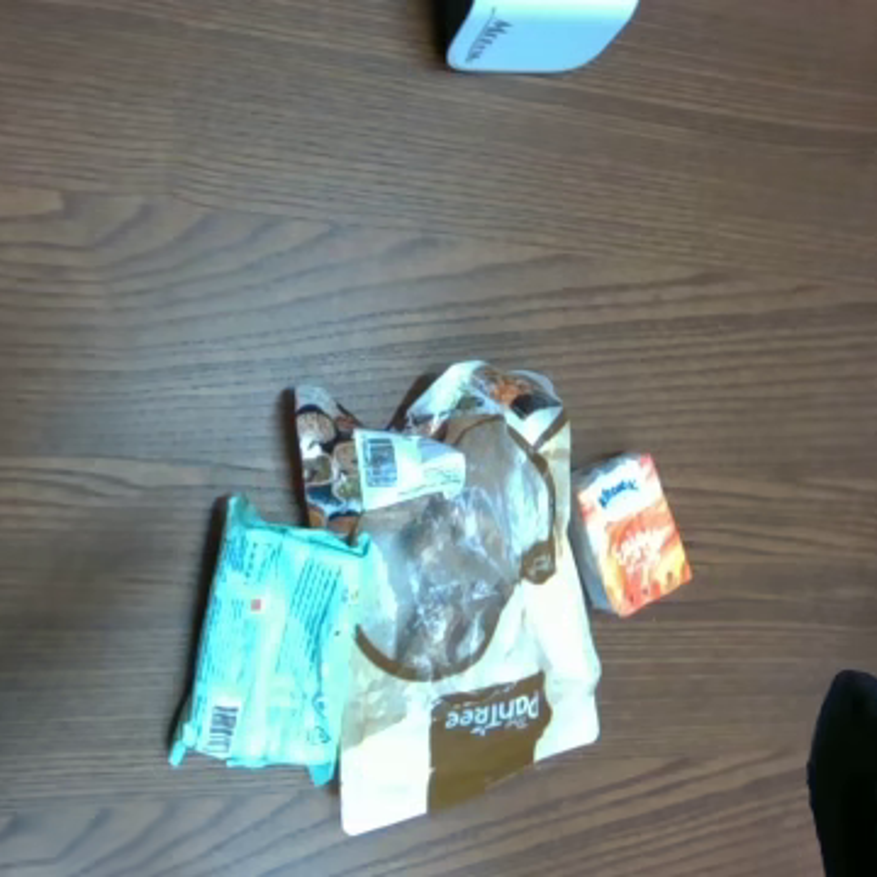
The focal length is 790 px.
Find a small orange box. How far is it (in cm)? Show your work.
Position in the image: (629, 549)
Endpoints: (598, 466), (647, 603)
Apparent span = √((647 - 598)² + (603 - 466)²) = 145 px
True span ≈ 7.9 cm
Distance = focal length × true span / apparent span = 790 × 7.9 / 145 = 43.0 cm
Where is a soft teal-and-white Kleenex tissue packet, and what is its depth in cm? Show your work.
Position in the image: (271, 678)
Endpoints: (251, 766), (305, 531)
Apparent span = √((305 - 251)² + (766 - 531)²) = 241 px
True span ≈ 11.3 cm
Distance = focal length × true span / apparent span = 790 × 11.3 / 241 = 37.0 cm
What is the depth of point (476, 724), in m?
0.385
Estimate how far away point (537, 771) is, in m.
0.427
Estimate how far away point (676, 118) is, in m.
0.455
